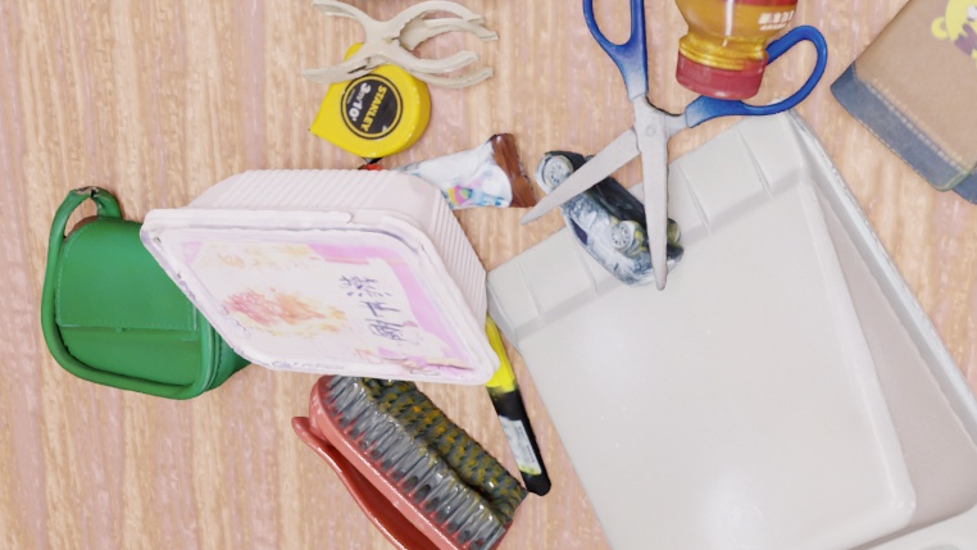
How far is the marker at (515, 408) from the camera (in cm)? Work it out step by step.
Edge pixels: (486, 317), (545, 494)
Physical size across the view ~ 11.0 cm
Size in pixels = sqrt((545 - 486)**2 + (494 - 317)**2) = 187 px
Focal length ~ 1180 px
Depth = focal length * physical size / size in pixels = 1180 * 11.0 / 187 = 69.4 cm
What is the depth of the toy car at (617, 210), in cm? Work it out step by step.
Edge pixels: (538, 162), (673, 265)
Physical size across the view ~ 8.7 cm
Size in pixels = sqrt((673 - 538)**2 + (265 - 162)**2) = 170 px
Depth = focal length * physical size / size in pixels = 1180 * 8.7 / 170 = 60.4 cm
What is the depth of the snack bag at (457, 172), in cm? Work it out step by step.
Edge pixels: (405, 173), (514, 136)
Physical size across the view ~ 6.3 cm
Size in pixels = sqrt((514 - 405)**2 + (173 - 136)**2) = 115 px
Depth = focal length * physical size / size in pixels = 1180 * 6.3 / 115 = 64.6 cm
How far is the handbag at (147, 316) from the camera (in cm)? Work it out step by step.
Edge pixels: (69, 192), (219, 386)
Physical size across the view ~ 15.0 cm
Size in pixels = sqrt((219 - 69)**2 + (386 - 192)**2) = 245 px
Depth = focal length * physical size / size in pixels = 1180 * 15.0 / 245 = 72.2 cm
